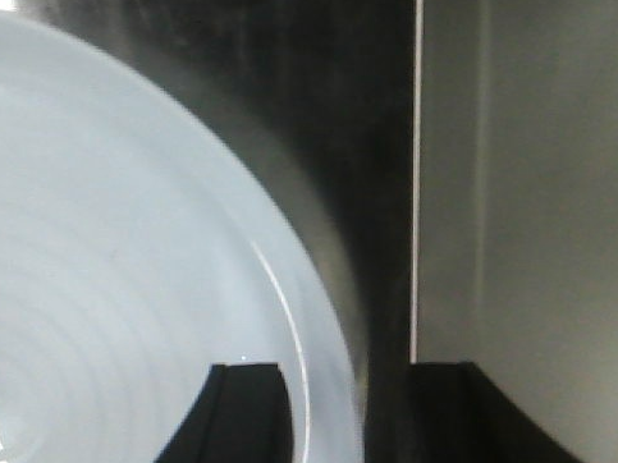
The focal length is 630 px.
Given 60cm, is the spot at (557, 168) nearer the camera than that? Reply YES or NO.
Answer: NO
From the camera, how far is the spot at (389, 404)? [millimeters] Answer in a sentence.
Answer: Along the camera's viewing axis, the spot at (389, 404) is 152mm out.
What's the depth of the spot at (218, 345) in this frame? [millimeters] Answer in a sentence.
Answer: The spot at (218, 345) has a depth from the camera of 154mm.
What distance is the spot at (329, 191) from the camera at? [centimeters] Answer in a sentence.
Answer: Seen from the camera, the spot at (329, 191) lies at a depth of 14.1cm.
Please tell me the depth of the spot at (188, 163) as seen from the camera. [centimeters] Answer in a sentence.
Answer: From where the picture was taken, the spot at (188, 163) is about 13.9cm away.
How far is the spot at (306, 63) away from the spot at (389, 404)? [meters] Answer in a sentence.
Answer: Going straight from the spot at (306, 63) to the spot at (389, 404) covers 0.083m.
